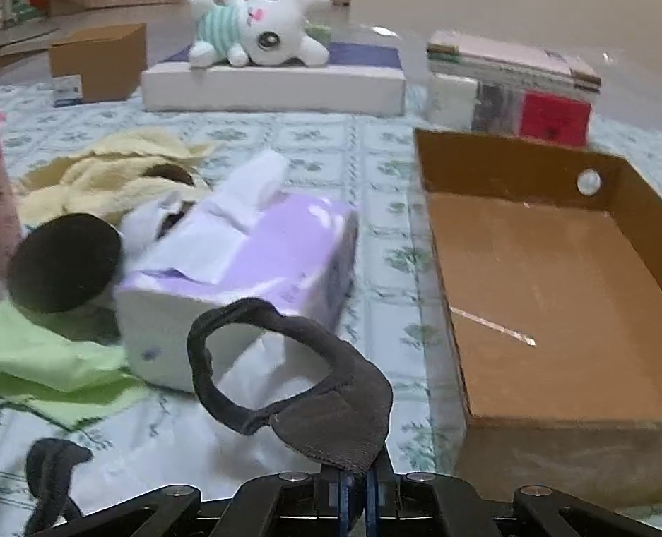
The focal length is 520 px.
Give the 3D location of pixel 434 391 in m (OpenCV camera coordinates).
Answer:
(0.053, 0.063, 0.264)

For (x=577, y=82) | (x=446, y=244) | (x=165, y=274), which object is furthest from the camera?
(x=577, y=82)

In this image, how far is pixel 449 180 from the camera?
1.563ft

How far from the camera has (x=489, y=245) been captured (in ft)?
1.348

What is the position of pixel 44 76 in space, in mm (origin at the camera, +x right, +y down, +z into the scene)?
(-553, -386, 873)

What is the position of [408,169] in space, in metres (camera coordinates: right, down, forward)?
(0.078, -0.102, 0.533)

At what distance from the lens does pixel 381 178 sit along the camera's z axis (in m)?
0.510

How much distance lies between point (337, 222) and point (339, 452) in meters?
0.206

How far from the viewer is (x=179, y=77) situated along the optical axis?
2.149ft

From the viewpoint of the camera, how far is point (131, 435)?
9.69 inches

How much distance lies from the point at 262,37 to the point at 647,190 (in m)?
0.489

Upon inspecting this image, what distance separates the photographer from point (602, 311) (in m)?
0.347

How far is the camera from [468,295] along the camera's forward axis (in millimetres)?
356

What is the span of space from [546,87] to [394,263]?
40.3 cm

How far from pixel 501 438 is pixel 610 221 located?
0.361m

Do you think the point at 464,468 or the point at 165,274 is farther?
the point at 165,274

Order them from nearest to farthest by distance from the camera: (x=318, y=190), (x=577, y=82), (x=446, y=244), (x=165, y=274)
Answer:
(x=165, y=274)
(x=446, y=244)
(x=318, y=190)
(x=577, y=82)

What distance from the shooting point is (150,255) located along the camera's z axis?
10.38 inches

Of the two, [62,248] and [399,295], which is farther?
[399,295]

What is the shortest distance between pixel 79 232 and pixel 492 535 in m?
0.294

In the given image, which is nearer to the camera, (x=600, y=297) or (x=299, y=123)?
(x=600, y=297)

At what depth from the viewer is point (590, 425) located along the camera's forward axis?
18.4 centimetres

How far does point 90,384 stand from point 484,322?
0.795 feet
